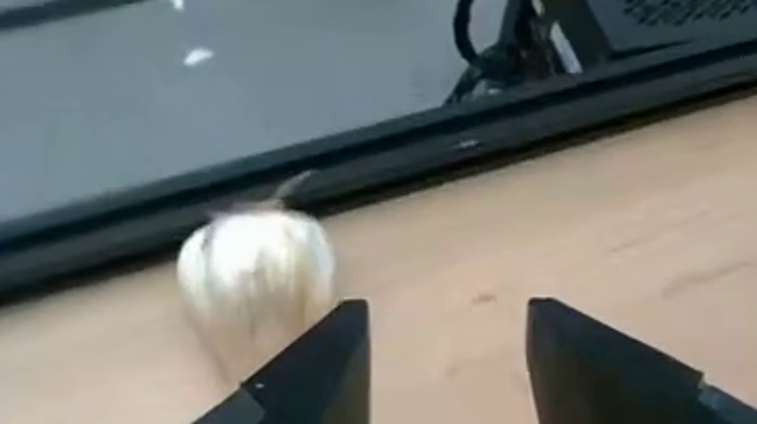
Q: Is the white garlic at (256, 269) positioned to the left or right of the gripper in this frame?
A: Left.
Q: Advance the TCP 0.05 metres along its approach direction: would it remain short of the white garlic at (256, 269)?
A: Yes.
